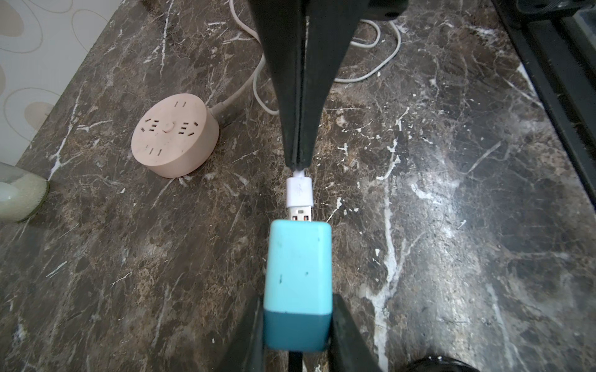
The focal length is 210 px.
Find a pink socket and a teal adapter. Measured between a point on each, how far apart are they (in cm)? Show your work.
Pink socket: at (174, 135), depth ~ 24.4 cm
Teal adapter: at (298, 257), depth ~ 7.9 cm
Gap in the image plane ~ 16.4 cm
Depth gap = 24.4 - 7.9 = 16.5 cm
Total distance = sqrt(gap in the image plane**2 + depth gap**2) = sqrt(16.4**2 + 16.5**2) = 23.3 cm
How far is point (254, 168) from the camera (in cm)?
23.9
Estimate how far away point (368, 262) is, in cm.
17.8
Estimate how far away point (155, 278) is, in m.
0.212
